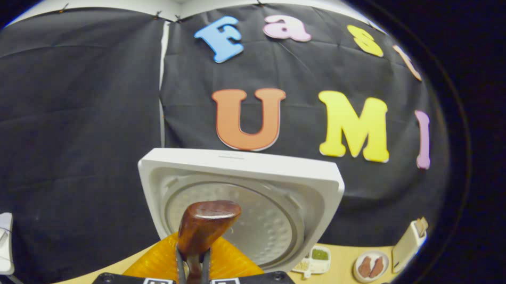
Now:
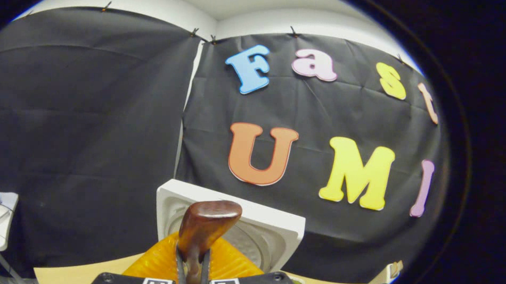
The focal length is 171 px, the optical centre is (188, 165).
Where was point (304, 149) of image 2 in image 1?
[294, 106]
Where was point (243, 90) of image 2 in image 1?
[217, 59]
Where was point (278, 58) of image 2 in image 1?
[248, 25]
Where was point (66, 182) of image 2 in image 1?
[54, 187]
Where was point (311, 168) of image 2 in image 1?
[305, 124]
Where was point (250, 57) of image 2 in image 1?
[219, 28]
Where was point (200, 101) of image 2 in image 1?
[175, 77]
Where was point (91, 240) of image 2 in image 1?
[94, 244]
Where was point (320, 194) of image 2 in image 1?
[321, 150]
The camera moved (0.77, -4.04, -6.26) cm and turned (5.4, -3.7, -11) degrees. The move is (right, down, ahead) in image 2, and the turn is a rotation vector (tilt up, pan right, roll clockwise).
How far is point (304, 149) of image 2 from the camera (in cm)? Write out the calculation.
Same point in image 1: (294, 106)
Lens distortion: too large to triangulate
Depth ≈ 60.5 cm
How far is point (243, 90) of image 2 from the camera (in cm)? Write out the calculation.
Same point in image 1: (217, 59)
Lens distortion: too large to triangulate
Depth ≈ 75.2 cm
